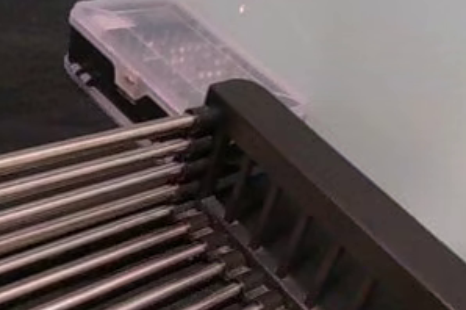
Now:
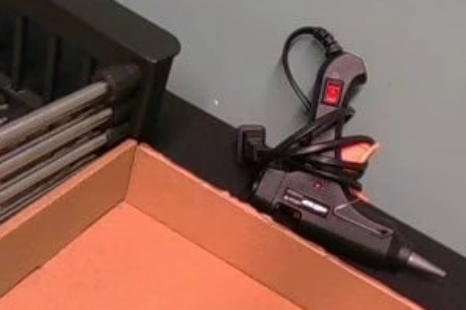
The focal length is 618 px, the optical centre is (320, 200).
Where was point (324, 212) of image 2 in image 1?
out of view
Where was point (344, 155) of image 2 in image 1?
out of view
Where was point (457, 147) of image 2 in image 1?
out of view
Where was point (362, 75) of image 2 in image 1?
out of view
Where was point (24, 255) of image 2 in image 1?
out of view
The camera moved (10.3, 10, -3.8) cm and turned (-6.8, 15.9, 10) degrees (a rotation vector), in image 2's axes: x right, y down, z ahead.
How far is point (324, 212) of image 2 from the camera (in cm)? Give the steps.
Same point in image 1: out of view, so can't triangulate
Depth ≈ 35.7 cm
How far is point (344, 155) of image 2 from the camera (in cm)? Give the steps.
Same point in image 1: out of view, so can't triangulate
Depth ≈ 36.0 cm
